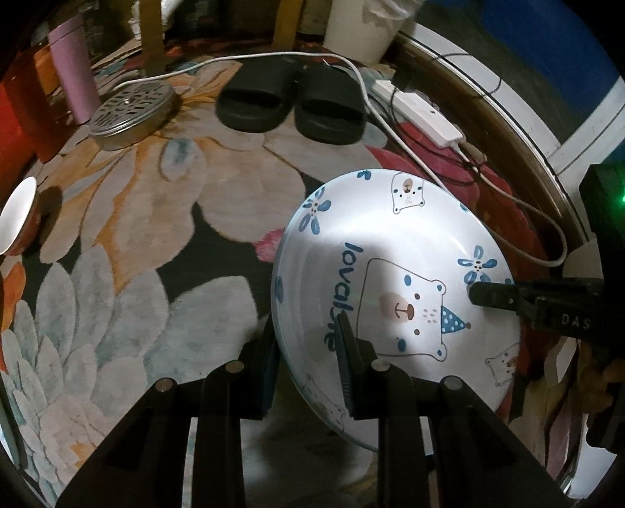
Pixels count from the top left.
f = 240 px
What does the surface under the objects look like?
It is covered with a dark fabric-like covering that has a large floral pattern.
depth of the point at [354, 211]
Use metres.
0.158 metres from the camera.
Can you measure the point at [222, 290] to the spot near [129, 242]? Use metres.
About 0.108 metres, straight-line.
From the camera's point of view, how much farther is the spot near [129, 242] than the point at [433, 367]? Use metres.
Roughly 0.045 metres farther from the camera.
Tell me the distance from the viewpoint to the point at [363, 463]. Use metres.
It's 0.146 metres away.
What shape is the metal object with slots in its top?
It is round and low, like a short cylinder.
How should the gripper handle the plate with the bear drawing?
Grip it gently but firmly by the rim and keep it steady so it doesn't slip or chip.
